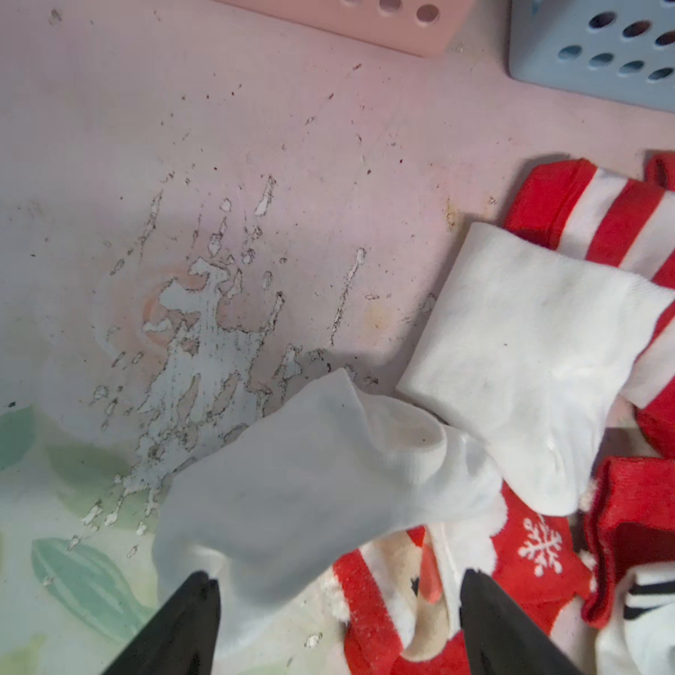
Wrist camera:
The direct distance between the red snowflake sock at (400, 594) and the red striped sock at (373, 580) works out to 11 millimetres.
